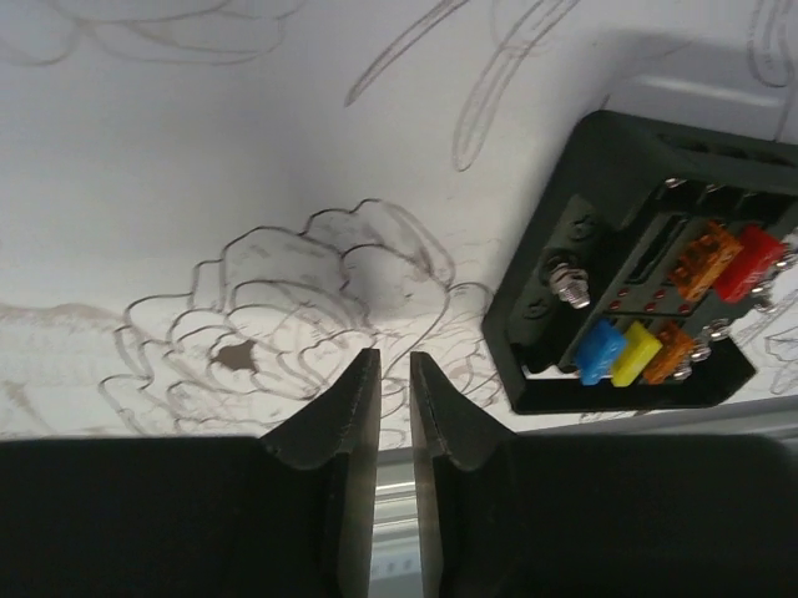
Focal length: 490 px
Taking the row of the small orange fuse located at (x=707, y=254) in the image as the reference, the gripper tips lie below it.
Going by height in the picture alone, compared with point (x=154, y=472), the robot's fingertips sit higher.
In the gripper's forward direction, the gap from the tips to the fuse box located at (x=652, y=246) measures 0.8 centimetres.
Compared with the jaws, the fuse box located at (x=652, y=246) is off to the right.
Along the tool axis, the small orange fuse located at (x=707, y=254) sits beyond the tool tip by 0.6 centimetres.
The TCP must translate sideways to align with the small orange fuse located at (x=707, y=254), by 8.5 centimetres to the right.
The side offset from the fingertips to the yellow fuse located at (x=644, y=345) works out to 7.8 centimetres to the right.
